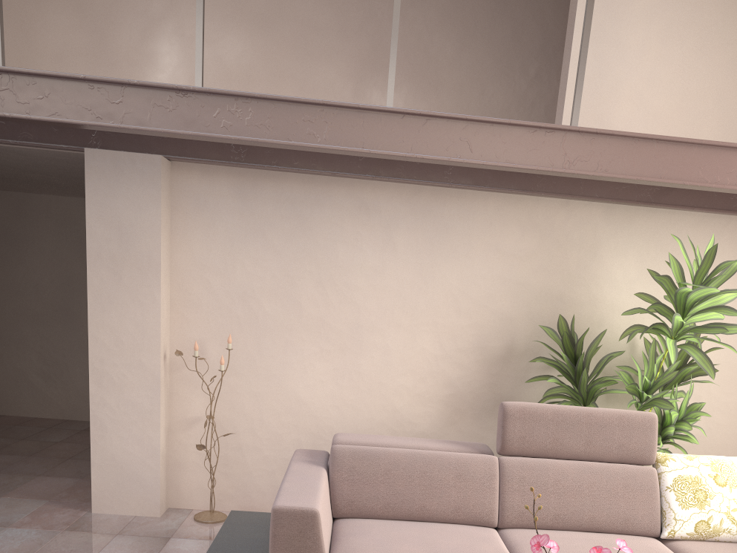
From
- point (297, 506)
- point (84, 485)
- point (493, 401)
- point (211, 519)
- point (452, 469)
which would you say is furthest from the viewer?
point (84, 485)

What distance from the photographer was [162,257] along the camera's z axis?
3924mm

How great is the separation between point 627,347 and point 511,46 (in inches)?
115

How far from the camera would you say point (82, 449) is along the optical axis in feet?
17.5

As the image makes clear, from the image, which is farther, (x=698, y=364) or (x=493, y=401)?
(x=493, y=401)

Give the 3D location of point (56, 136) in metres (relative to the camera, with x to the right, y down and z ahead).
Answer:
(-1.70, -0.72, 4.07)

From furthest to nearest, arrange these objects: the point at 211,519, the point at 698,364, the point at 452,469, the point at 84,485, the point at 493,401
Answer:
the point at 84,485 > the point at 493,401 > the point at 211,519 > the point at 698,364 > the point at 452,469

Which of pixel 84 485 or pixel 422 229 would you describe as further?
pixel 84 485

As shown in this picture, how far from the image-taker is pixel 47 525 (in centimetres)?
360

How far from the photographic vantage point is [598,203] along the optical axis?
4.11 metres

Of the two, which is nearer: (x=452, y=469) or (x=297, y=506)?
(x=297, y=506)

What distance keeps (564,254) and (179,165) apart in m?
2.25

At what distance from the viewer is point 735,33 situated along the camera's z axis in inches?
167

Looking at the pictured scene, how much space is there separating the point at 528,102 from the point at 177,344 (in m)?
3.55

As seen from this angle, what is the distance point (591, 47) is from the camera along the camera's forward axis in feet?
13.9

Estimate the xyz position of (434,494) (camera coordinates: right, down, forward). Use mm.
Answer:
(302, 983, 2966)

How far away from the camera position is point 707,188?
11.2 ft

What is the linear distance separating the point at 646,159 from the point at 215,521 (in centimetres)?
300

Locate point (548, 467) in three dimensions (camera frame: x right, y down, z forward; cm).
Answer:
(86, 88, 307)

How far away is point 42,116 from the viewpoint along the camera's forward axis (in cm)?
335

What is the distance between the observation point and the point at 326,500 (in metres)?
2.78

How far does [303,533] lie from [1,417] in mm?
5045

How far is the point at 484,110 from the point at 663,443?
3301mm
